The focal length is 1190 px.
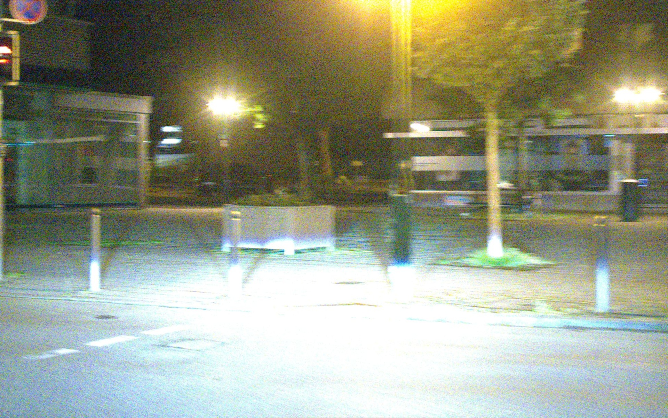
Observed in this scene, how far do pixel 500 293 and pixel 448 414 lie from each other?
5.90 m

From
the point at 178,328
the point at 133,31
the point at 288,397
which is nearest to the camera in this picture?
the point at 288,397

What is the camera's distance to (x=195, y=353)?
9475mm

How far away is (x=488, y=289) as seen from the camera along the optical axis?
13.5m

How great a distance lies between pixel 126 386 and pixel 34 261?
8635 millimetres

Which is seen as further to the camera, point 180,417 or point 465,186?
point 465,186

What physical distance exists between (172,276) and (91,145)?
21.1 m

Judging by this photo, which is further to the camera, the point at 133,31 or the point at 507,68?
the point at 133,31

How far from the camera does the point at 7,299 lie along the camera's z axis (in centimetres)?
1252

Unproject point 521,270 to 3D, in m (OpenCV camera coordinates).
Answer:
(2.56, 0.88, 16.14)

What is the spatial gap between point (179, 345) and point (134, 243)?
10.5 meters

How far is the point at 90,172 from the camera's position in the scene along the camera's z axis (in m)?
34.9

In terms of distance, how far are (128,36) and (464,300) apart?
54143 mm

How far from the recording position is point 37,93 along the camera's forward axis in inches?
1303

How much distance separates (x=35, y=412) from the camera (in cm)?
729

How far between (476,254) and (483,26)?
3799mm

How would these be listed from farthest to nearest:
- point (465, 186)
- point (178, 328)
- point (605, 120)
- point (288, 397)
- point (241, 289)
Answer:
point (465, 186), point (605, 120), point (241, 289), point (178, 328), point (288, 397)

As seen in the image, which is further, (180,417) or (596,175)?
(596,175)

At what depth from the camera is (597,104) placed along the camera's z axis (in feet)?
126

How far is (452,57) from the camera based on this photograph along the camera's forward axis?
52.9ft

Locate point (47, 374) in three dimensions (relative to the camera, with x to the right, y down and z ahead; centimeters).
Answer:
(-202, 120, 845)

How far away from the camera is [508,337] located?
10363 mm

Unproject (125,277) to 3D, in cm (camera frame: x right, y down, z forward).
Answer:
(-246, 86, 1420)
